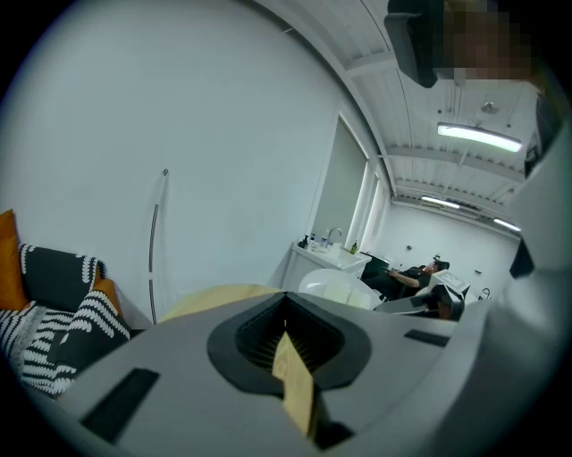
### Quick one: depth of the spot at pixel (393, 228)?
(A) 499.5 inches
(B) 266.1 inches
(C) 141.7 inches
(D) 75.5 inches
(C) 141.7 inches

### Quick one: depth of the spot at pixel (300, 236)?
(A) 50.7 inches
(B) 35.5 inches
(A) 50.7 inches

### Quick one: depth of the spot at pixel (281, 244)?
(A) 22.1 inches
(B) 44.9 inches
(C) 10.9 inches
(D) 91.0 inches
(B) 44.9 inches

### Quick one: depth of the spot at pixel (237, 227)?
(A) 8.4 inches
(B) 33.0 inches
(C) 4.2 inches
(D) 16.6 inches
(B) 33.0 inches

